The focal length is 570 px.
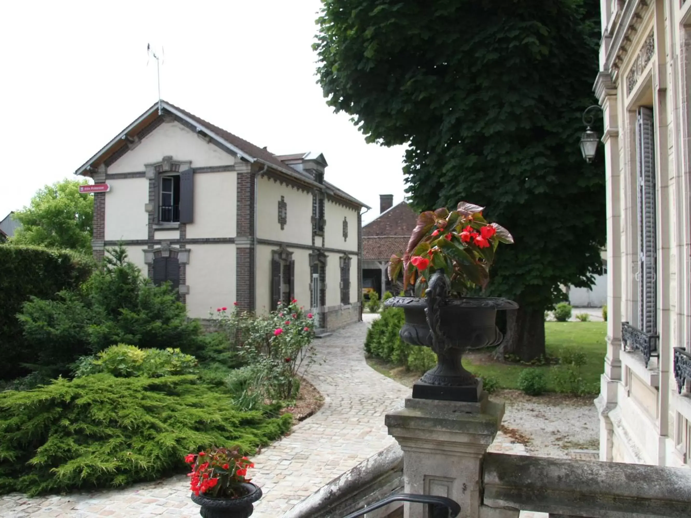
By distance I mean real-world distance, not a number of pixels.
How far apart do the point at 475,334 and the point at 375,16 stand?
9.77 m

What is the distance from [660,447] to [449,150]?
28.1 ft

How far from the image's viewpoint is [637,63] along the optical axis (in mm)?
5249

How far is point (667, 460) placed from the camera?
13.0ft

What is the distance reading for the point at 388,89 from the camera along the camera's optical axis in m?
12.0

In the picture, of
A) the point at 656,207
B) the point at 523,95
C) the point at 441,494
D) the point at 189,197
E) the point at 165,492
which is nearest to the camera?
the point at 441,494

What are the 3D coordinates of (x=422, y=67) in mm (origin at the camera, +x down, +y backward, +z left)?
(-3963, -11858, -1608)

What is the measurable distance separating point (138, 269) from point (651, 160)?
10.0 meters

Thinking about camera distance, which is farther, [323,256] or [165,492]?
[323,256]

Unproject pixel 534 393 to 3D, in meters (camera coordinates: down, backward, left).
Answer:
(2.62, -11.09, -3.68)

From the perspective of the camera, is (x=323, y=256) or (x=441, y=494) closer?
(x=441, y=494)

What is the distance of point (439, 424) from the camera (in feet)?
8.88

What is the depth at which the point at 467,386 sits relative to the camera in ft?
9.21

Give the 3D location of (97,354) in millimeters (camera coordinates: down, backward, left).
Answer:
(1602, -9600, 4136)

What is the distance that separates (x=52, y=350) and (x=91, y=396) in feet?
11.6

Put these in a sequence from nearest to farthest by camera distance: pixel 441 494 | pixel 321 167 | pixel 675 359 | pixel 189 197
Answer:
1. pixel 441 494
2. pixel 675 359
3. pixel 189 197
4. pixel 321 167

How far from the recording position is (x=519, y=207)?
11.3 metres

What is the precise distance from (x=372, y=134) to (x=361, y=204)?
15.4 m

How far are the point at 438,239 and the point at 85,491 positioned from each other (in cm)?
541

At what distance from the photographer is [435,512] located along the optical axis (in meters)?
2.67

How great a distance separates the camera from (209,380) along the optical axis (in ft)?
31.6

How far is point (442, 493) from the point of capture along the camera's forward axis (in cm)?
276

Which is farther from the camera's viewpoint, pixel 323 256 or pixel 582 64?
pixel 323 256
